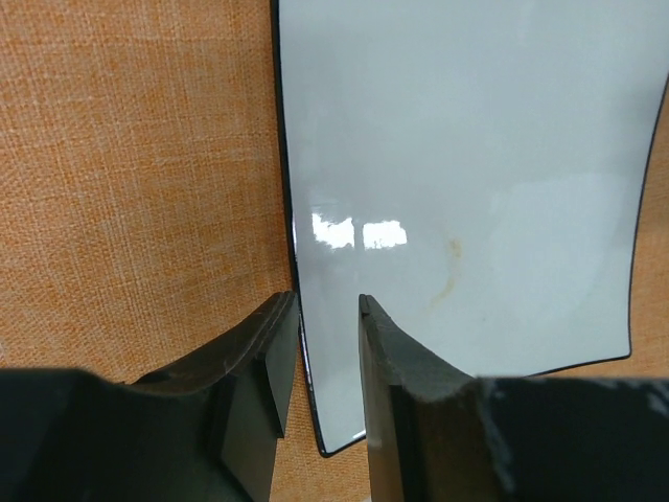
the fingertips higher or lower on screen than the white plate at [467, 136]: lower
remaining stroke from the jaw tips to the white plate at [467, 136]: 8.2 centimetres
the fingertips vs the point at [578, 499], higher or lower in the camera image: higher
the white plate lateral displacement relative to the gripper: right: 6.4 centimetres
